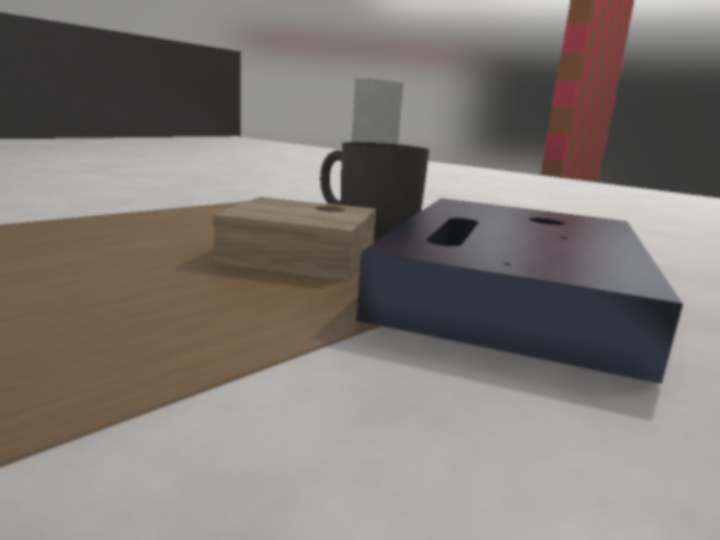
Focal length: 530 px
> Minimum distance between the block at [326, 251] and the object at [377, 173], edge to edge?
24 mm.
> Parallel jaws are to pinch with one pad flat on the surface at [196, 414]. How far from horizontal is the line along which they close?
90 deg.
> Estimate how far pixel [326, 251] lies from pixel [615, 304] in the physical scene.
171 mm.
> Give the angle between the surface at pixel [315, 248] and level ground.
90 deg.
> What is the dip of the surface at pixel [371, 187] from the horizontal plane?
88 deg.
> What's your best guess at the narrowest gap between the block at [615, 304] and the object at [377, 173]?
14 mm.
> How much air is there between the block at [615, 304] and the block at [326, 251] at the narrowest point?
27 mm.
